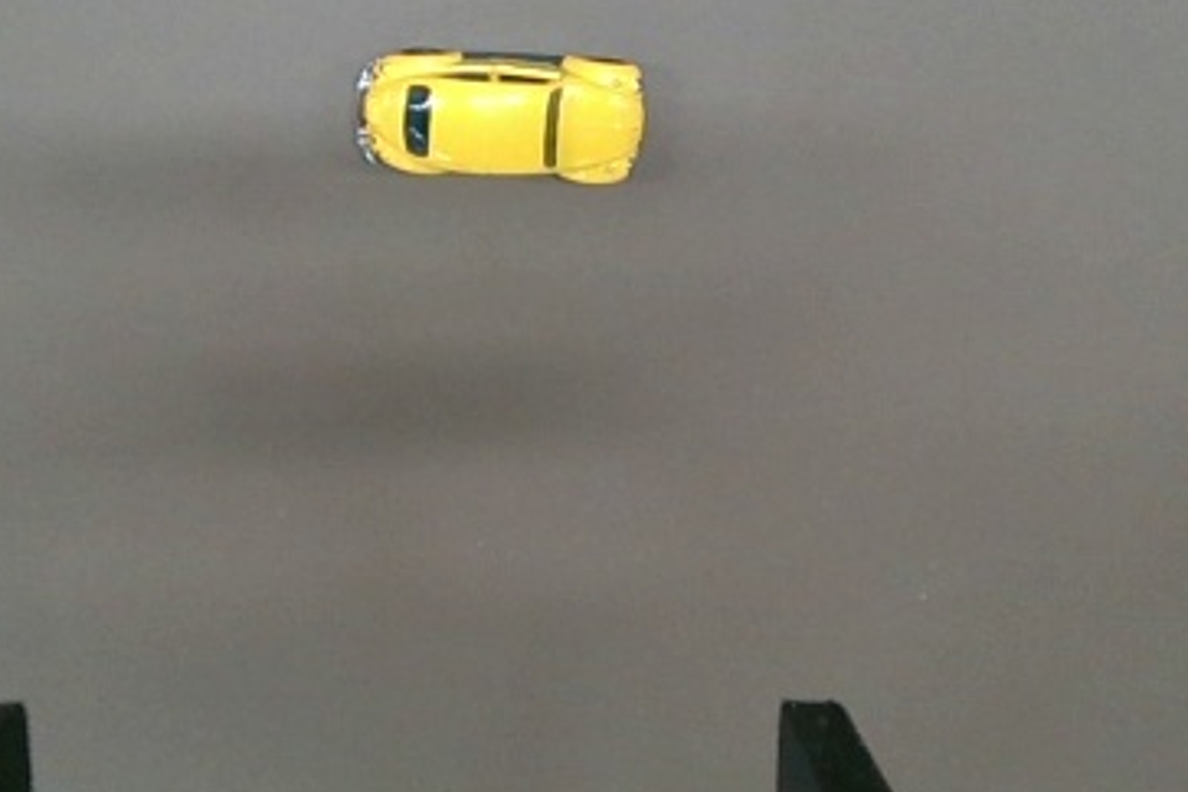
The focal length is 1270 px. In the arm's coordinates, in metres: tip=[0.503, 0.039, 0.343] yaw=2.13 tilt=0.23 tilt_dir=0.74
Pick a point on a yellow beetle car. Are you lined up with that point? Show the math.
Yellow beetle car: at (436, 112)
Going straight down, the gripper lands at: (421, 147)
Gap right in the image ≈ 0.006 m
Gap up in the image ≈ 0.013 m
Image right, in the arm's axes = (cos(yaw), sin(yaw)) = (cos(2.13), sin(2.13)) = (-0.531, 0.848)
Image up, in the arm's axes = (-sin(yaw), cos(yaw)) = (-0.848, -0.531)
Move = gap right × image right + gap up × image up = 0.006 × (-0.531, 0.848) + 0.013 × (-0.848, -0.531) = (-0.014, -0.002) m
New position = tip + move = (0.503, 0.039) + (-0.014, -0.002) = (0.489, 0.037) m
Length of the move = √((-0.014)² + (-0.002)²) = 0.014 m
Lined up (within 0.02 m)? 0.014 < 0.02, so yes
